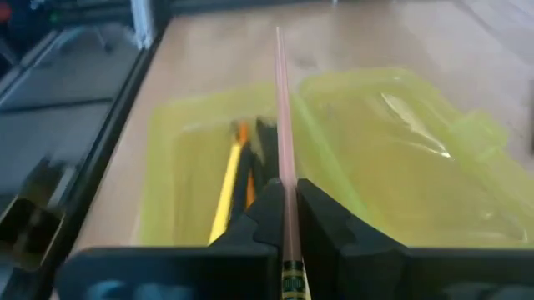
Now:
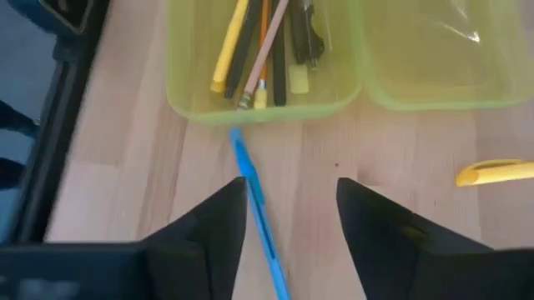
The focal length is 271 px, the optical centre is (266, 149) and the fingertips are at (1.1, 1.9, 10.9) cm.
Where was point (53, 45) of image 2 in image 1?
[4, 287]
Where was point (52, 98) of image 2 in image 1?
out of view
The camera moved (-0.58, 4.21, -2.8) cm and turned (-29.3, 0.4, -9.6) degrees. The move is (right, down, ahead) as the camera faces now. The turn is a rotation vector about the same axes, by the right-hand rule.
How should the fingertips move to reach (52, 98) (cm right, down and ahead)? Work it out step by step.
Match in image 1: out of view, so can't triangulate
Depth ≈ 21.7 cm
Right of the camera ≈ -17.3 cm
Down from the camera ≈ -4.1 cm
Offset = (right, down, depth) - fingertips = (-17.3, -4.1, 21.7) - (1.1, 1.9, 10.9) = (-18.4, -6.0, 10.8) cm
Would closing now pinch that exact spot? no
